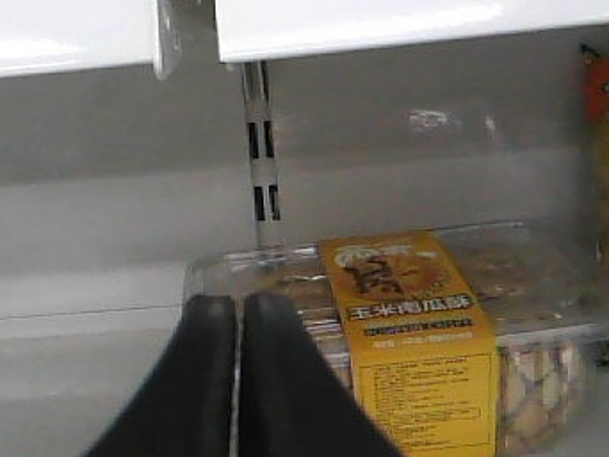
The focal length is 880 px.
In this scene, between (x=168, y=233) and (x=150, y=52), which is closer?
(x=150, y=52)

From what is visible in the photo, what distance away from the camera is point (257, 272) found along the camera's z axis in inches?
22.31

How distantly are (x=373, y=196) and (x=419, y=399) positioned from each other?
21.3 cm

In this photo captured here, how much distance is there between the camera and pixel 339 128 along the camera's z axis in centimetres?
63.8

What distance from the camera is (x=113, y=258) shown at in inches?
26.71

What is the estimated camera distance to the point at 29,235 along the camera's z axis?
0.671 m

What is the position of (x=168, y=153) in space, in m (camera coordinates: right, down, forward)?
(-0.101, -0.055, 0.646)

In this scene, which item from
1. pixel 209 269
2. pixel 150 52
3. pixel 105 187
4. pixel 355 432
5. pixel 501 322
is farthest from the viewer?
pixel 105 187

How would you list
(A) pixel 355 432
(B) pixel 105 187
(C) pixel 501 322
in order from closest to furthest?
(A) pixel 355 432 < (C) pixel 501 322 < (B) pixel 105 187

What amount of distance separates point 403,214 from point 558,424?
20.2 centimetres

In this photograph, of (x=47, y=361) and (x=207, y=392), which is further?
(x=47, y=361)

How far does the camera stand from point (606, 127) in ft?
1.952

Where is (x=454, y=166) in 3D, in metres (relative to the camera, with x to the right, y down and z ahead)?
(0.111, -0.046, 0.649)

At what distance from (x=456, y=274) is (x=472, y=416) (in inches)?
3.30

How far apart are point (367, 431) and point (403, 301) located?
16.38 inches

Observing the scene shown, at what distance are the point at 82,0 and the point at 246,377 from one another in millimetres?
204

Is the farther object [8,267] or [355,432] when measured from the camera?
[8,267]

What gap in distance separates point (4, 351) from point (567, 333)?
0.423 meters

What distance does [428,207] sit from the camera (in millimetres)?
661

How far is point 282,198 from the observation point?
658 millimetres

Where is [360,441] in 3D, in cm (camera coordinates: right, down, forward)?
(0.5, 2.0, 8.3)

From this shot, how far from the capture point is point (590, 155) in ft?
2.117

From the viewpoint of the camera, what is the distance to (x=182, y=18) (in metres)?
0.281
